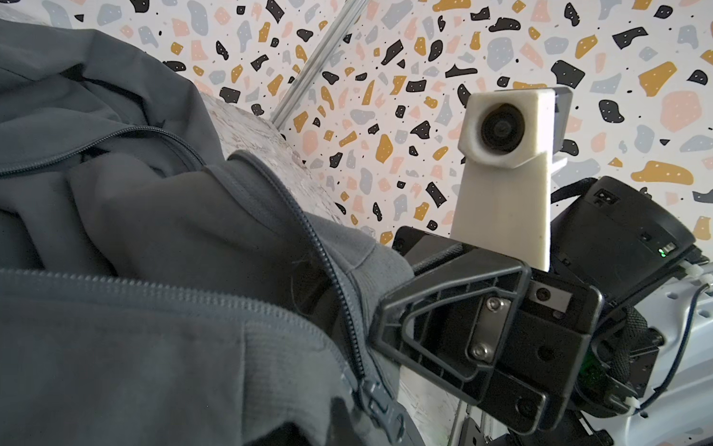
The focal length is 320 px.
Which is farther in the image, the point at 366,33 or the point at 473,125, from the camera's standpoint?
the point at 366,33

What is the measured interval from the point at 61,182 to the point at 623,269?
0.36 m

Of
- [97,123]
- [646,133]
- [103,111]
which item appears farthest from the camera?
[646,133]

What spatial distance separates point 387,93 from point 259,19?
0.32 metres

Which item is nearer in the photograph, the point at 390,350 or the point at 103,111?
the point at 390,350

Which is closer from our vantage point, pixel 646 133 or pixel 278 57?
pixel 646 133

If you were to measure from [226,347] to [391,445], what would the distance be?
8.1 centimetres

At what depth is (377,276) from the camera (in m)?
0.12

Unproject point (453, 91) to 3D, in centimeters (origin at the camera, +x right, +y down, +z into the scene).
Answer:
(20.7, -26.7, 74.7)

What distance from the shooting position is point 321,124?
2.791ft

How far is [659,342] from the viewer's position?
25.1 centimetres

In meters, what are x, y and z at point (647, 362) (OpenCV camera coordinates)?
(0.204, 0.093, 0.250)

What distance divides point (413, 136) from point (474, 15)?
25.5cm

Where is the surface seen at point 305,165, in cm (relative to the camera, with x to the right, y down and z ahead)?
(-14.4, -14.4, 86.6)

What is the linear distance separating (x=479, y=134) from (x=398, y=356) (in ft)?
0.35

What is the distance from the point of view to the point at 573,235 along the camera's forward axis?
0.717ft

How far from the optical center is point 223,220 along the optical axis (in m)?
0.12

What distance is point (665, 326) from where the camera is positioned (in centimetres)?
25.7

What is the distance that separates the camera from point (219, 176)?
0.11 m

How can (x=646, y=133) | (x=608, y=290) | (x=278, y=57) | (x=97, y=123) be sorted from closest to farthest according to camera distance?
(x=608, y=290) < (x=97, y=123) < (x=646, y=133) < (x=278, y=57)

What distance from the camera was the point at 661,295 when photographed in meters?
0.26

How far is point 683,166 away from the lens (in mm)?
629

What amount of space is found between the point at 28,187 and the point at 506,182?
285 mm
